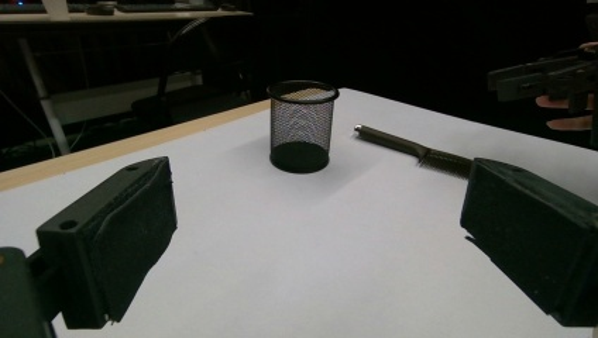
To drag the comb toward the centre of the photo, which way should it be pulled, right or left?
left

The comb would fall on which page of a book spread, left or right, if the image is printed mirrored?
left

